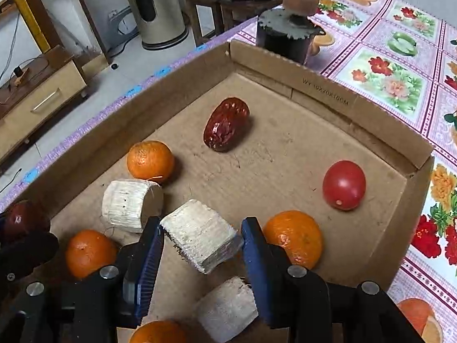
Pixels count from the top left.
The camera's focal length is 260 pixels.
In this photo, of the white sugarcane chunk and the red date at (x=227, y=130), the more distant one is the red date.
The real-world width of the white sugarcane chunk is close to 2.4cm.
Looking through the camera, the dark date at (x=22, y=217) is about 11.8cm away.
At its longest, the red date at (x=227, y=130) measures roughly 4.3cm.
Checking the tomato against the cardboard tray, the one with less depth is the tomato.
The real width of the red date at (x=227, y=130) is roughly 2.7cm.
